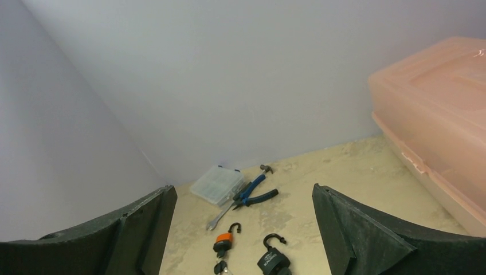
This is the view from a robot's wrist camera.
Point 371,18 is 30.7 cm above the work surface.
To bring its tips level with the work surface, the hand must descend 36.5 cm.
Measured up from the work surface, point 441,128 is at 20.7 cm.
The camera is 44.3 cm above the work surface.
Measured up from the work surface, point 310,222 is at 0.0 cm.
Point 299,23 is 36.8 cm above the work surface.
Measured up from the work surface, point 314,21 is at 35.6 cm.
